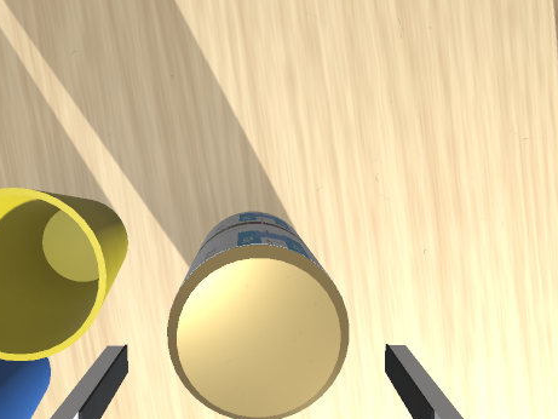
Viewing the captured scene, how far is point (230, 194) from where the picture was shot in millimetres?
283

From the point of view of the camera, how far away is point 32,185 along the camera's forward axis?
27.4cm

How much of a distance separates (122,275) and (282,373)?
0.492 ft

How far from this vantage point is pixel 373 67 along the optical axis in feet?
0.925

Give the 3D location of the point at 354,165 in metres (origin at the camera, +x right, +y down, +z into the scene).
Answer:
(0.045, -0.027, 0.287)

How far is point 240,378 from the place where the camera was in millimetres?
168

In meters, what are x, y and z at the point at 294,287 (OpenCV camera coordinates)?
(0.005, 0.027, 0.166)

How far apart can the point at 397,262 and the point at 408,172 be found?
55mm

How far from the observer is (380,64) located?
0.925 ft

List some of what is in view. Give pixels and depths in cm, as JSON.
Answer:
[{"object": "cup", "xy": [24, 270], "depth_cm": 25.3}, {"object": "can", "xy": [257, 321], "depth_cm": 16.7}]

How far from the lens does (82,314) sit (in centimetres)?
22.3

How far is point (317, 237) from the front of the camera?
290 millimetres

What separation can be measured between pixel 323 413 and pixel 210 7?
256 mm

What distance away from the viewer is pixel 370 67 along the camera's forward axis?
11.09 inches
